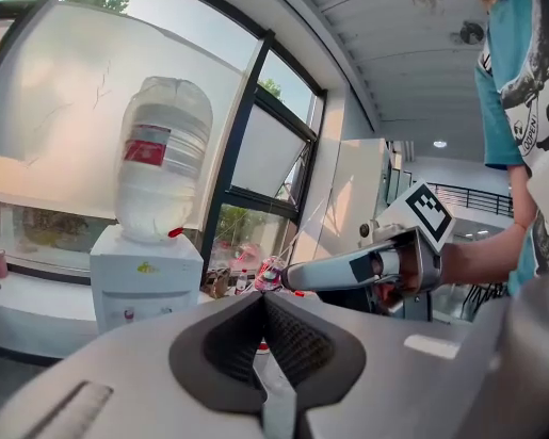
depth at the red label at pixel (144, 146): 11.8 inches
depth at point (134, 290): 11.9 inches
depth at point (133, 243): 13.5 inches
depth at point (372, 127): 84.1 inches
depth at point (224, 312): 2.9 inches
